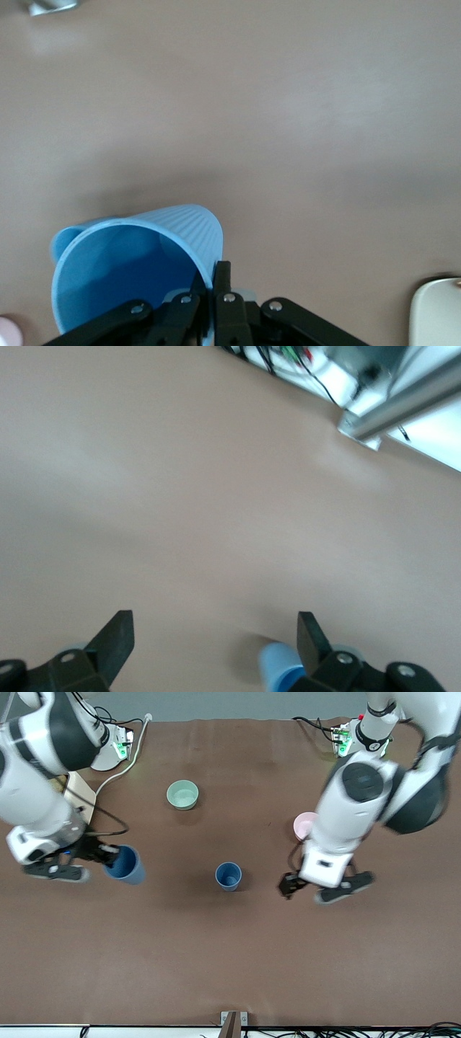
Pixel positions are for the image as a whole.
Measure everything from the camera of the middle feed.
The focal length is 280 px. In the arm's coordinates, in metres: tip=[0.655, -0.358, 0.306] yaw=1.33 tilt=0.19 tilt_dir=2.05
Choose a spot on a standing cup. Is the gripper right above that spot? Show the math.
Standing cup: pixel (277, 669)
Spot straight below the gripper: (201, 567)
Offset right in the image ~ 0.102 m
Offset up in the image ~ -0.140 m
Image right, in the arm's axes = (cos(yaw), sin(yaw)) = (cos(1.33), sin(1.33)) = (0.238, 0.971)
Image up, in the arm's axes = (-sin(yaw), cos(yaw)) = (-0.971, 0.238)
Move = offset right * image right + offset up * image up = 0.102 * (0.238, 0.971) + (-0.140) * (-0.971, 0.238) = (0.160, 0.066) m
Target = tip + move = (0.655, -0.358) + (0.160, 0.066) = (0.815, -0.292) m
Length of the move = sqrt(0.160**2 + 0.066**2) = 0.173 m
Lined up (within 0.02 m)? 0.173 >= 0.02, so no
